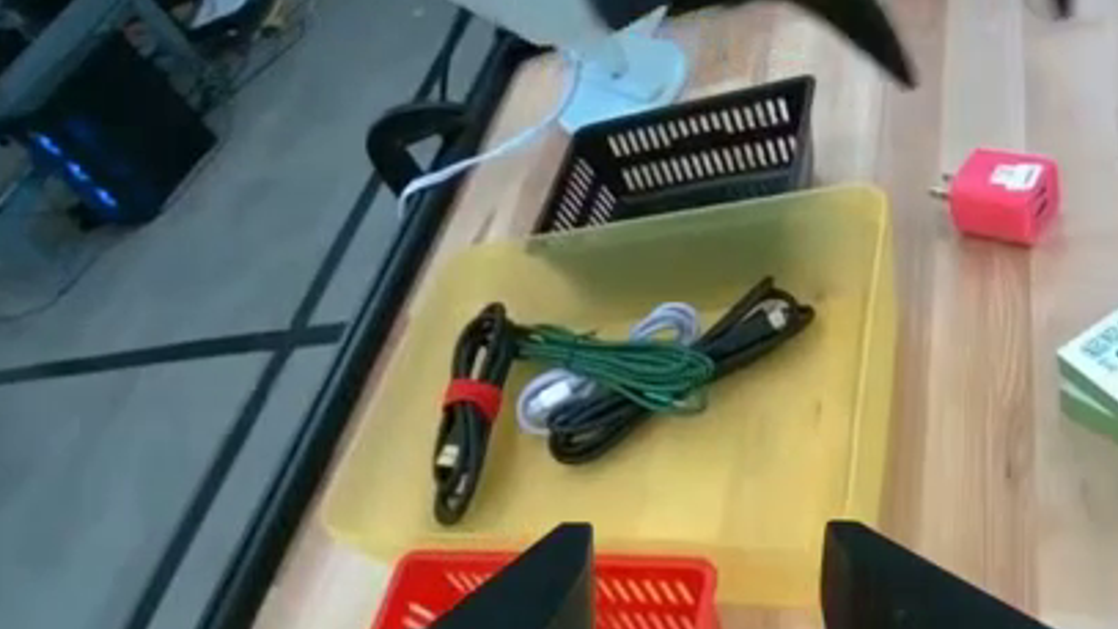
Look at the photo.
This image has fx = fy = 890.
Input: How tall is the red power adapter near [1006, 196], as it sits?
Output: It's 3.3cm tall.
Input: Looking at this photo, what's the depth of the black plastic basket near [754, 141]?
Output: Estimated at 52.2cm.
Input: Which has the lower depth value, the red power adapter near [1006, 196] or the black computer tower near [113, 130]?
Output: That's the red power adapter.
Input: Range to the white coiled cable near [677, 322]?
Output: 45.9cm from the camera.
